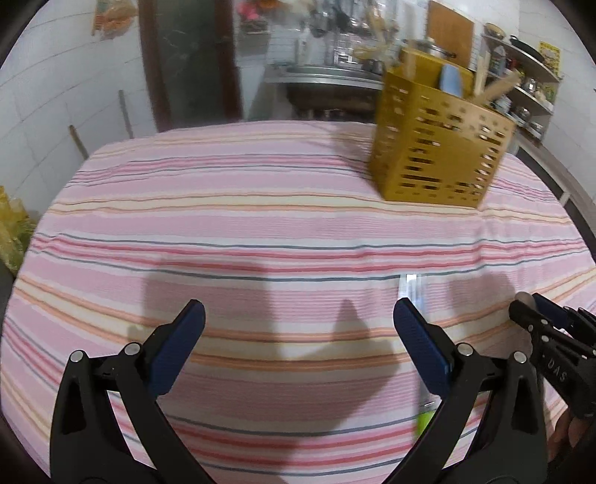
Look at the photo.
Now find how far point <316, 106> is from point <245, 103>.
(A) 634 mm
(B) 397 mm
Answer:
(A) 634 mm
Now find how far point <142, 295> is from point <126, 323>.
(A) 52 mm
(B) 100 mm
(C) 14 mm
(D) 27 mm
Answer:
(D) 27 mm
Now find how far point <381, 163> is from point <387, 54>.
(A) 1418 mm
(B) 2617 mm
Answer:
(A) 1418 mm
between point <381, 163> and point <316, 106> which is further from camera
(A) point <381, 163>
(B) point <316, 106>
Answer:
(B) point <316, 106>
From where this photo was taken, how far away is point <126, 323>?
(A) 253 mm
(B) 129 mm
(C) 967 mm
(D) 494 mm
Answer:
(B) 129 mm
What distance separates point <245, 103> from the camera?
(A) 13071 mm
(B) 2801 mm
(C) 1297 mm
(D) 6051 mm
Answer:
(C) 1297 mm
